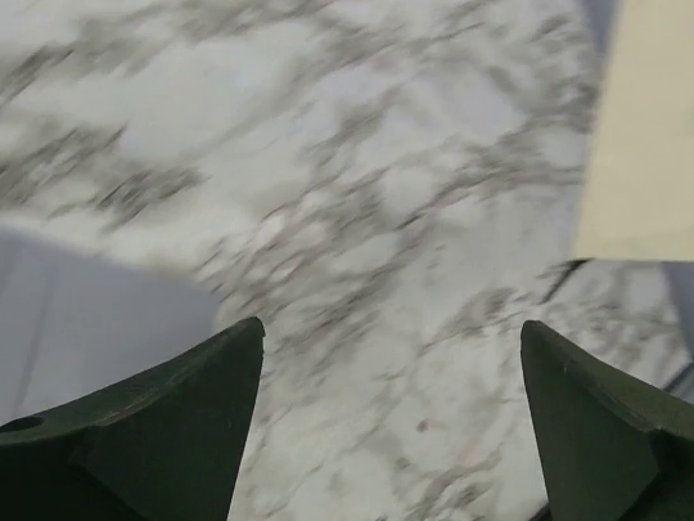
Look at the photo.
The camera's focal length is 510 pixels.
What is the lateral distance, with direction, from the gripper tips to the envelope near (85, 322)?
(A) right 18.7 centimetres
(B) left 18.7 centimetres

B

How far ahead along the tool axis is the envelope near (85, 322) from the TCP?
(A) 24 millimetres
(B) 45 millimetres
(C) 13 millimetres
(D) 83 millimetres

D

